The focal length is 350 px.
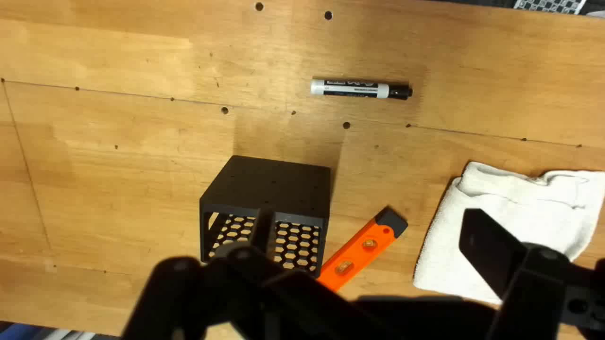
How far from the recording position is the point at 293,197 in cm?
37.9

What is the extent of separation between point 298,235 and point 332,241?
0.140 metres

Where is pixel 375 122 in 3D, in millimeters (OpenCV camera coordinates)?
(91, -64, 440)

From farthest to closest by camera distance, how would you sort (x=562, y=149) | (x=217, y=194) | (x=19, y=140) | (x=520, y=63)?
(x=19, y=140)
(x=562, y=149)
(x=520, y=63)
(x=217, y=194)

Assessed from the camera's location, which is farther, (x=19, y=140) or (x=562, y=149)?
(x=19, y=140)

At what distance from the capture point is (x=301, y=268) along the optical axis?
1.145 feet

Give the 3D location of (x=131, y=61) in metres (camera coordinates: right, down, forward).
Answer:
(-0.217, -0.140, 0.437)

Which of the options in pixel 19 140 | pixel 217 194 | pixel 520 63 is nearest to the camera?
pixel 217 194

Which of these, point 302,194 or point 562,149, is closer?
point 302,194

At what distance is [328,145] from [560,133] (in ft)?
0.935

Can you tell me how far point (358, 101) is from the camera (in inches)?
17.02

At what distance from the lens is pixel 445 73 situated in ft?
1.343

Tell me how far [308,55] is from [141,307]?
373 millimetres

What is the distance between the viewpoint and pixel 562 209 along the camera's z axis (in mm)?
457

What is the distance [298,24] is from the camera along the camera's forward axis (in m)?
0.403

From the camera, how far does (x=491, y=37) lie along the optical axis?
390mm

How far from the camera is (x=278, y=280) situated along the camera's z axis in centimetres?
9.4

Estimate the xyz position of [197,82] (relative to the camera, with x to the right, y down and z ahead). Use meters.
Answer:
(-0.135, -0.114, 0.441)

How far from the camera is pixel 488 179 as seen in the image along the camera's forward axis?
0.443 metres

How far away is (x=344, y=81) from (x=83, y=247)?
494 mm

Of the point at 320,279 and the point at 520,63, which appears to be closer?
the point at 520,63

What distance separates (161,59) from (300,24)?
179 millimetres

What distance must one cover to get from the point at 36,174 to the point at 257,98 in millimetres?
361
